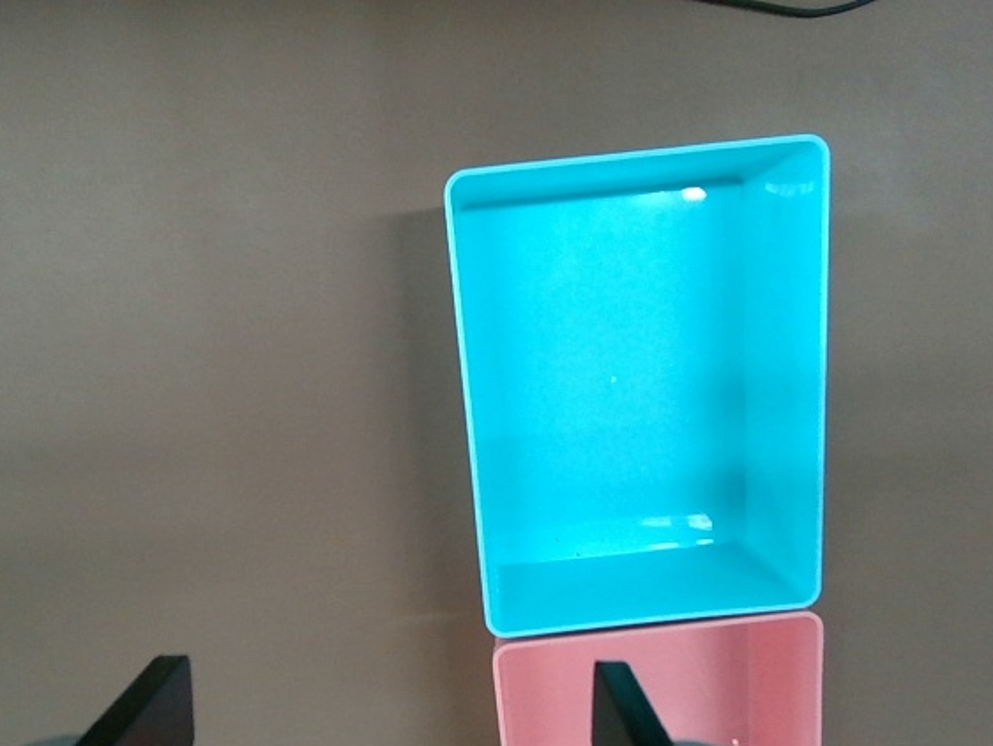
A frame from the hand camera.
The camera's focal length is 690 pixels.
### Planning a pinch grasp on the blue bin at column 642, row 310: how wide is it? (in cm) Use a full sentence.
The estimated width of the blue bin at column 642, row 310 is 25.6 centimetres.

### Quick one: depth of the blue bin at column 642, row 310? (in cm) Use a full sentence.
The estimated depth of the blue bin at column 642, row 310 from the camera is 53.7 centimetres.

